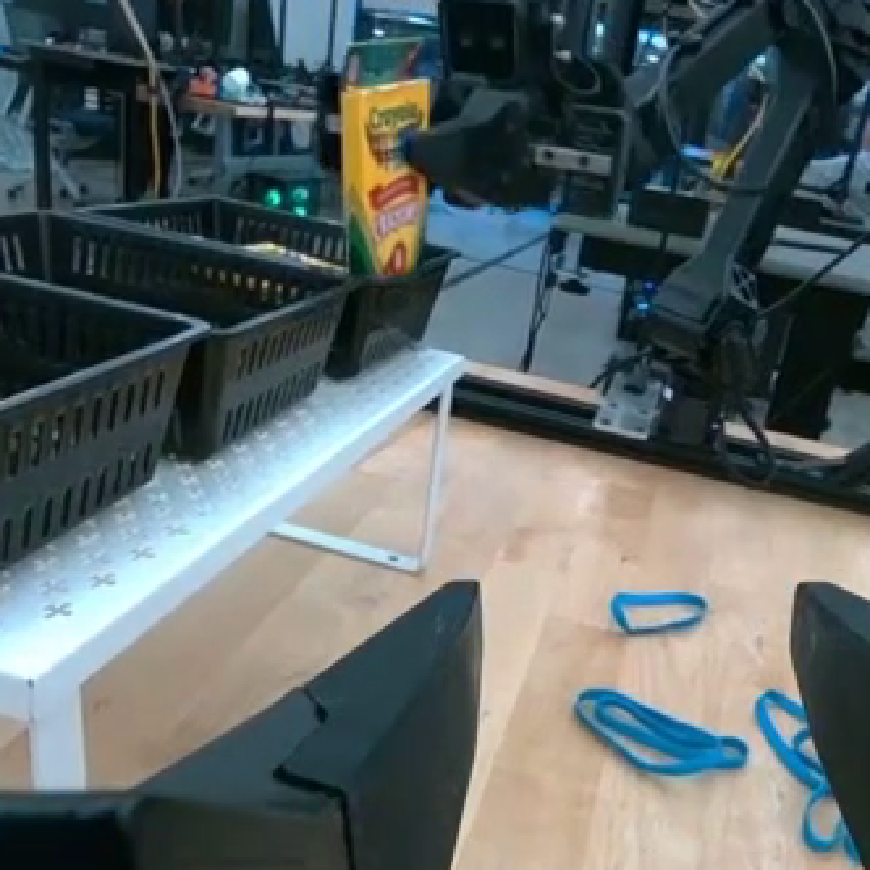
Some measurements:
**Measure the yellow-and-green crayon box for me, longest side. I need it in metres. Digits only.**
0.082

